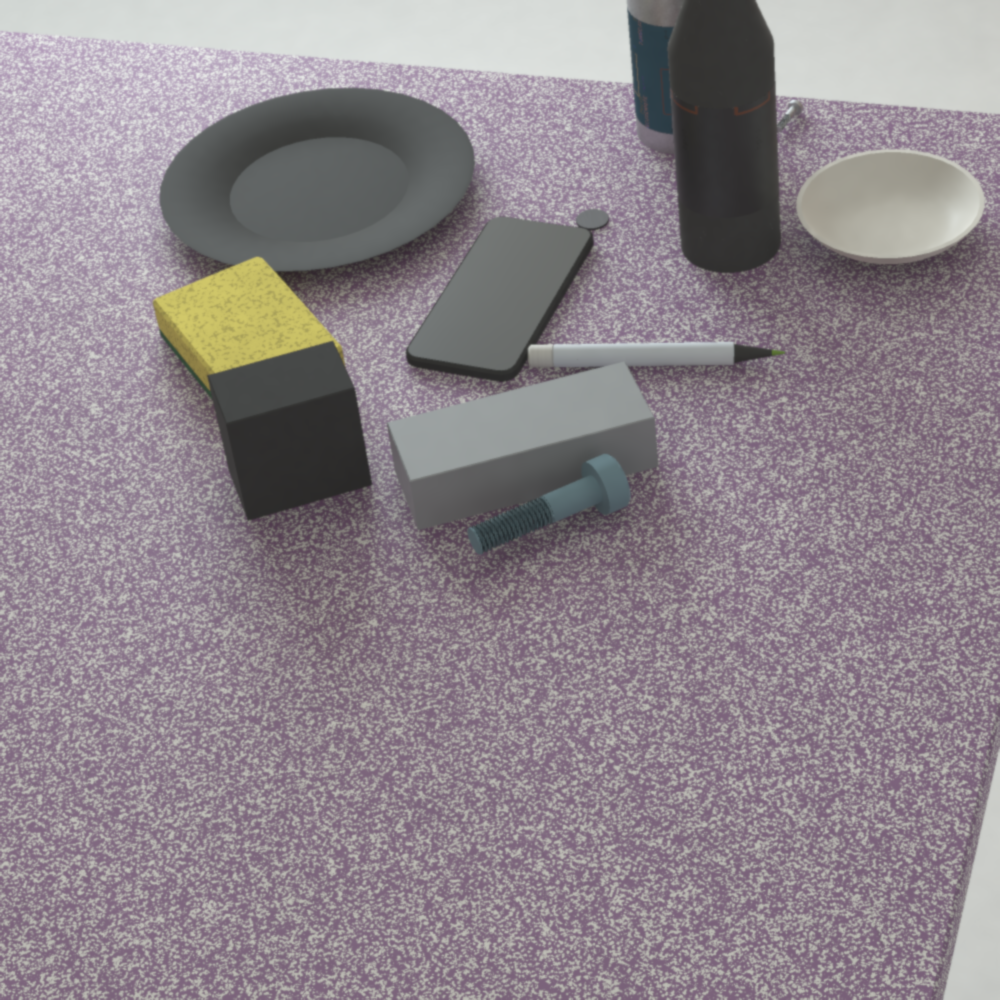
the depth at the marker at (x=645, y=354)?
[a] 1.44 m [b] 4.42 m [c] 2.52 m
a
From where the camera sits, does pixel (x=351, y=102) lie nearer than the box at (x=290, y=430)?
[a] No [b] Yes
a
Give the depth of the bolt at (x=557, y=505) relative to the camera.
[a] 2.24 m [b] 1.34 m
b
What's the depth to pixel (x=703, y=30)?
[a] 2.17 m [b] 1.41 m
b
